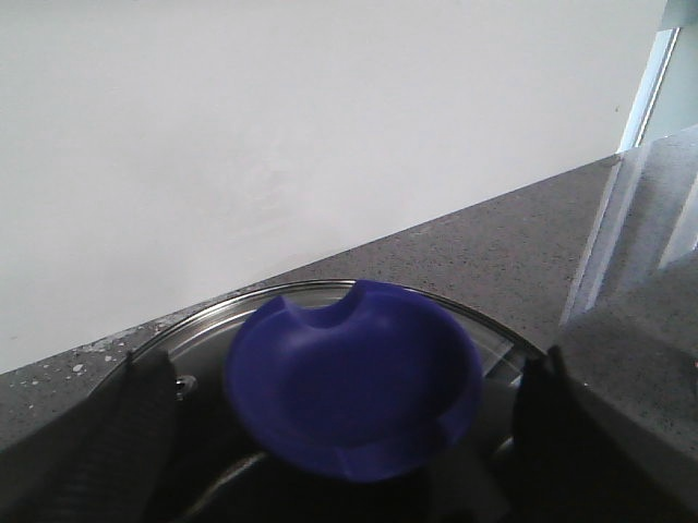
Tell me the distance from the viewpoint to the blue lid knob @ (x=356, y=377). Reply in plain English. In this image, the depth of the blue lid knob @ (x=356, y=377) is roughly 13.4 centimeters.
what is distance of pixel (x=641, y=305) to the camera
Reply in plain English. The camera is separated from pixel (x=641, y=305) by 45.0 centimeters.
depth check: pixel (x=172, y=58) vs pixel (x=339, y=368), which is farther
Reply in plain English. From the camera's viewpoint, the farther of pixel (x=172, y=58) and pixel (x=339, y=368) is pixel (x=172, y=58).
